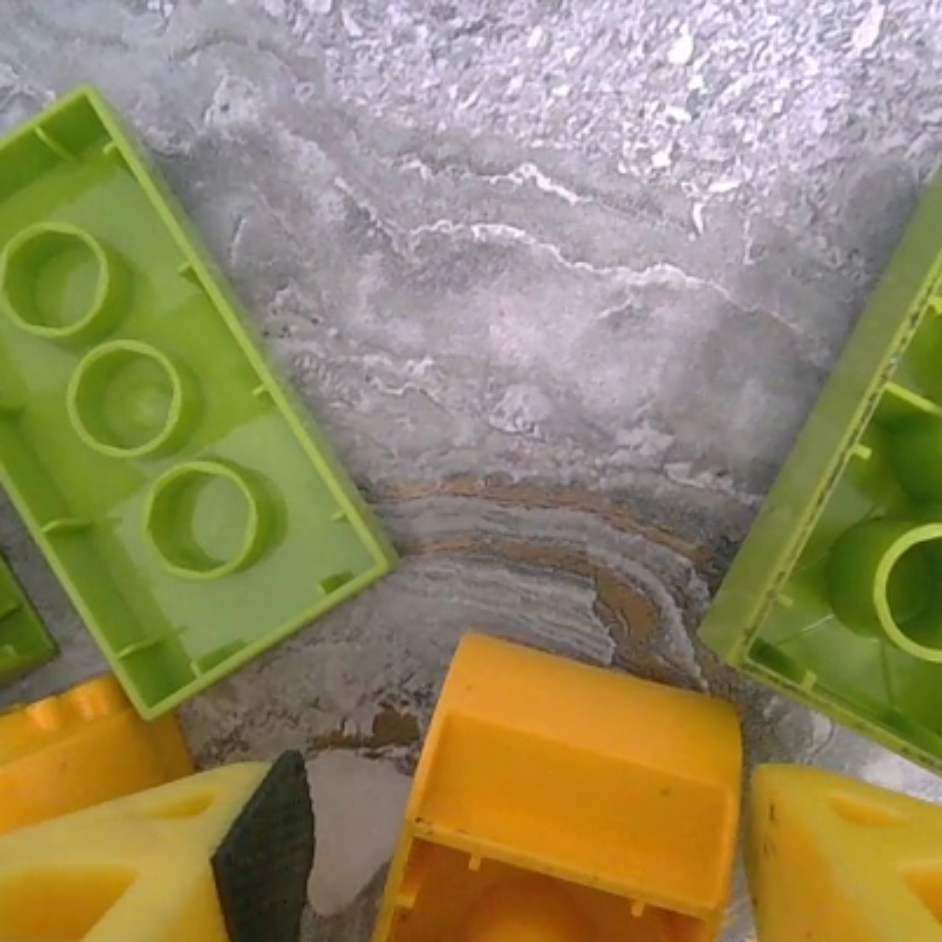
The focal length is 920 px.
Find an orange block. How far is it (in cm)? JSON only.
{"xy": [556, 891], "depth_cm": 9.4}
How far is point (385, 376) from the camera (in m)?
0.11
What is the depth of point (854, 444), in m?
0.09
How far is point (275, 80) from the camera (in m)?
0.12
